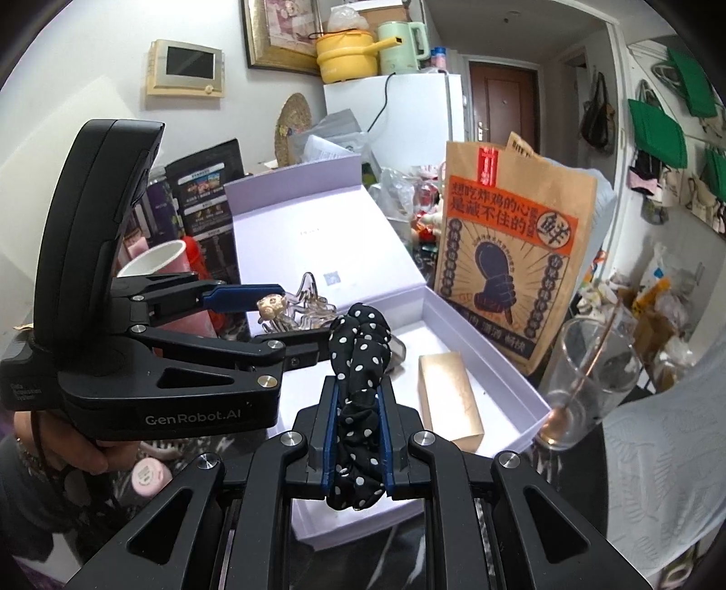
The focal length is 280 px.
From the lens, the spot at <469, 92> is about 2540 mm away.
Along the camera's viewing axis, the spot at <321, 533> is 136 mm out.
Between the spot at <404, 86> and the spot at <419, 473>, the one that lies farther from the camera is the spot at <404, 86>.
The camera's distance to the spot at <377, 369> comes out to 114 mm.
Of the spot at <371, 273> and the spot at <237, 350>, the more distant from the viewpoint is the spot at <371, 273>.
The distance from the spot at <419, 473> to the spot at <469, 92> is 4000 mm.
